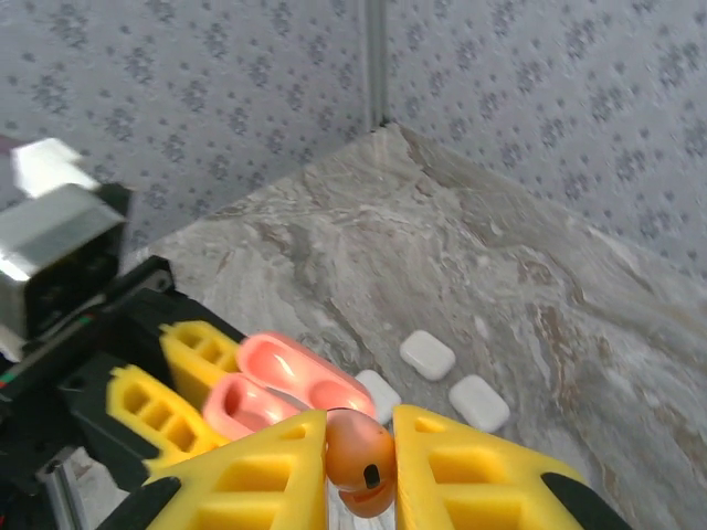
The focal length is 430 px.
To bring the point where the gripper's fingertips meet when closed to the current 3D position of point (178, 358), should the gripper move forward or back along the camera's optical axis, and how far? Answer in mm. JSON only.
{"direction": "forward", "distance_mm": 85}

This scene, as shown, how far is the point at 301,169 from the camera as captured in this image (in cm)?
77.8

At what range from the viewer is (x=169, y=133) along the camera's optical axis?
25.79 inches

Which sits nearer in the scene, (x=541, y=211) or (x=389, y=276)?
(x=389, y=276)

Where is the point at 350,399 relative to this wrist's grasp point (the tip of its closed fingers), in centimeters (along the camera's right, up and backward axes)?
(-0.3, -1.6, -7.1)

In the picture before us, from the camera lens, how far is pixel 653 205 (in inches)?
22.14

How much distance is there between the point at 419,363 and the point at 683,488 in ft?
0.86

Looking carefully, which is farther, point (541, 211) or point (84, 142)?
point (541, 211)

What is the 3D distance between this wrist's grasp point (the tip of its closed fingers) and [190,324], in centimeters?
12.0

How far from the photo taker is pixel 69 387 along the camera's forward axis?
0.16m

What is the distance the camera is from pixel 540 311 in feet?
1.75

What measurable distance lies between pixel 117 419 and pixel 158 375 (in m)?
0.04

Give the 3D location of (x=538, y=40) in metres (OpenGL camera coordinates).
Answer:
(0.246, 0.301, -0.574)

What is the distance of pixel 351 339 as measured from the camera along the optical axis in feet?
1.73

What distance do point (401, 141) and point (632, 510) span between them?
647 millimetres

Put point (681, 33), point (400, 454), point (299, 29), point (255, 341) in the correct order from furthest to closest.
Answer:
point (299, 29) → point (681, 33) → point (255, 341) → point (400, 454)

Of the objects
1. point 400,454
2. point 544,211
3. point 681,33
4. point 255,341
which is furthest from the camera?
point 544,211

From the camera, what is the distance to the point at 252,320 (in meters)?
0.56

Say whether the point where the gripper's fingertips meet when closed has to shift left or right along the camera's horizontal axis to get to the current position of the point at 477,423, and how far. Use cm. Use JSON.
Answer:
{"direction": "right", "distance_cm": 12.1}

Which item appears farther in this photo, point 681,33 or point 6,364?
point 681,33

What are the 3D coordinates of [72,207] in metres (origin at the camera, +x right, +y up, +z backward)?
(-0.093, 0.019, -0.140)

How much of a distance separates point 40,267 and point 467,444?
12.8 cm

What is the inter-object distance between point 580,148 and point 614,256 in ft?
0.52

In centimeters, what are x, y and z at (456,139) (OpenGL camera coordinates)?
(18.4, 22.8, -78.5)

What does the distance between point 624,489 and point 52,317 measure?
1.545 feet

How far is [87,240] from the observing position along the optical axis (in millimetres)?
138

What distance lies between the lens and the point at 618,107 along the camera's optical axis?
0.54 m
